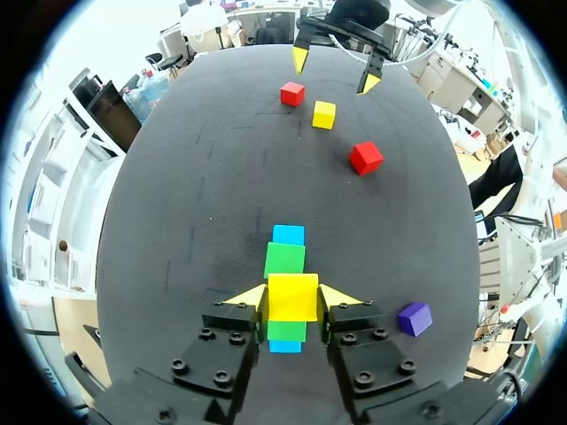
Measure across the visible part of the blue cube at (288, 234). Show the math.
Actual size ≈ 3.0 cm
Endpoints: (273, 233), (304, 236)
Size in the image = √((304 − 273)² + (236 − 233)²) = 31 px
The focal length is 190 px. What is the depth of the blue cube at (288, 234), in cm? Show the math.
Depth = focal length × actual size / size in the image = 190 × 3.0 / 31 = 18.4 cm
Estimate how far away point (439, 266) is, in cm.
19.9
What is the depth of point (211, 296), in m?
0.187
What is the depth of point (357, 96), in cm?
29.7
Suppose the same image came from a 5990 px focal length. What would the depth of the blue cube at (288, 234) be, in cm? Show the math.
Depth = focal length × actual size / size in the image = 5990 × 3.0 / 31 = 579.7 cm
